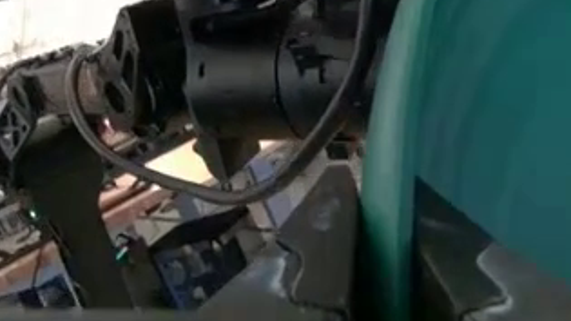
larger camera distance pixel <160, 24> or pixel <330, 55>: Pixel <160, 24>
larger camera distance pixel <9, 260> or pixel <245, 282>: Pixel <9, 260>
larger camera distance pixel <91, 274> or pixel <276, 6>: Pixel <91, 274>
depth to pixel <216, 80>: 25.8cm
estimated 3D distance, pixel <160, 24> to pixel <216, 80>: 4.7cm
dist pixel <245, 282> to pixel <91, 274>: 53.1cm
